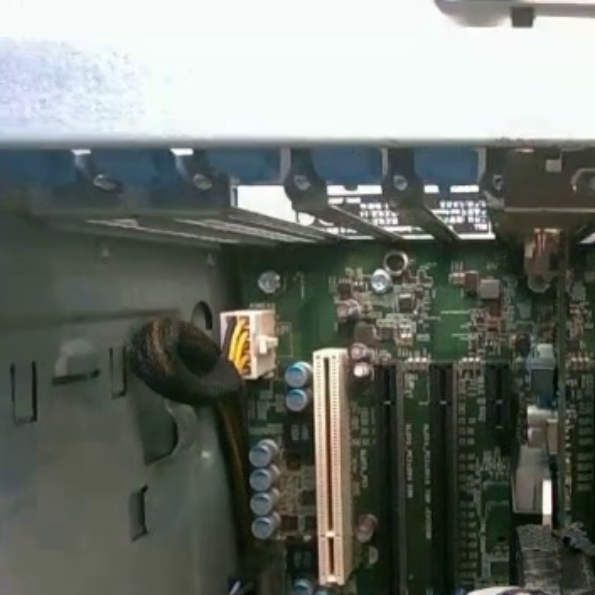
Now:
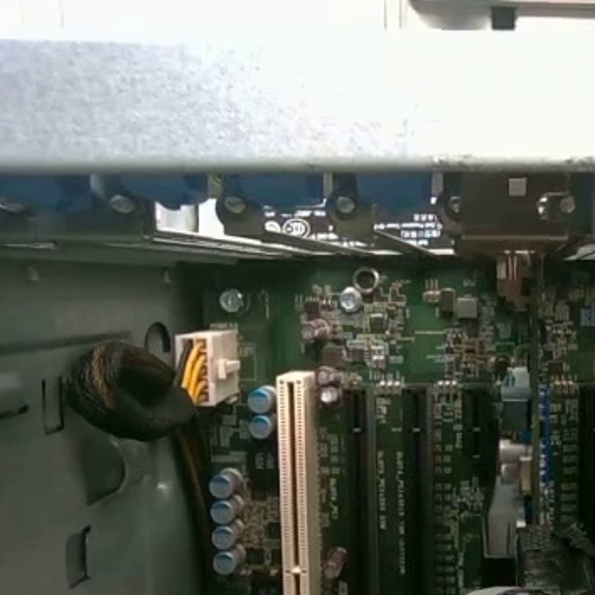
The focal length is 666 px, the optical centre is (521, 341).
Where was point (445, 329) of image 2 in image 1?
[469, 309]
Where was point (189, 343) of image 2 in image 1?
[233, 319]
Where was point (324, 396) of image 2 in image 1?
[357, 371]
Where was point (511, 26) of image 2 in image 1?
[529, 24]
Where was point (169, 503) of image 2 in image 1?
[212, 470]
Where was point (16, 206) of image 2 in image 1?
[108, 184]
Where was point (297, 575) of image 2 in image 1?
[331, 539]
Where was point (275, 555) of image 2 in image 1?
[309, 521]
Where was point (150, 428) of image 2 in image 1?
[204, 395]
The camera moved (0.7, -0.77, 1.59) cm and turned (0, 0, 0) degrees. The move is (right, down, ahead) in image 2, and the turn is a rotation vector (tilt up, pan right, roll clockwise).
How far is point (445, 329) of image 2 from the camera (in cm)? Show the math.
Same point in image 1: (469, 309)
Lens distortion: small
Without the rotation = (469, 309) rotated by (0, 0, 0) degrees = (469, 309)
Disparity in x = 469 - 445 = 24 px
Pixels from centre = 469 - 521 = -52 px
Depth = (focal length × move right - pixels from centre × move ahead) / disparity = (666 × 0.7 - (-52) × 1.59) / 24 = (466.2 - (-82.68)) / 24 = 548.88 / 24 = 22.9 cm
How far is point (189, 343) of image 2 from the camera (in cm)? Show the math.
Same point in image 1: (233, 319)
Lens distortion: small
Without the rotation = (233, 319) rotated by (0, 0, 0) degrees = (233, 319)
Disparity in x = 233 - 189 = 44 px
Pixels from centre = 233 - 521 = -288 px
Depth = (focal length × move right - pixels from centre × move ahead) / disparity = (666 × 0.7 - (-288) × 1.59) / 44 = (466.2 - (-457.92)) / 44 = 924.12 / 44 = 21.0 cm
